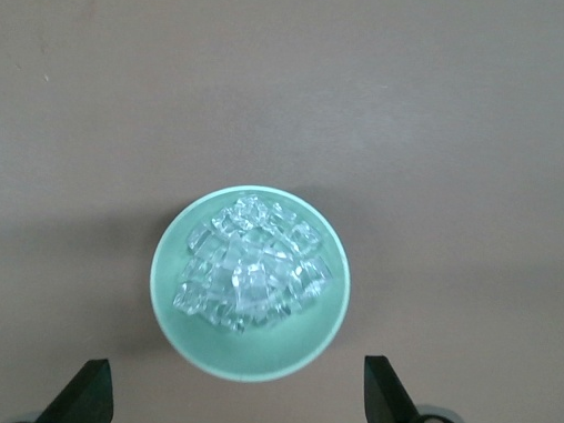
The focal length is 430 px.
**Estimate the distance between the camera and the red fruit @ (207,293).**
Not in view

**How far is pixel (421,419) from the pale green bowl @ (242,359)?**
Roughly 21.0 cm

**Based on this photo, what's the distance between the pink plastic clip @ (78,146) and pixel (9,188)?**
Not in view

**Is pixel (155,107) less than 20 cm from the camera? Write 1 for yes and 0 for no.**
0

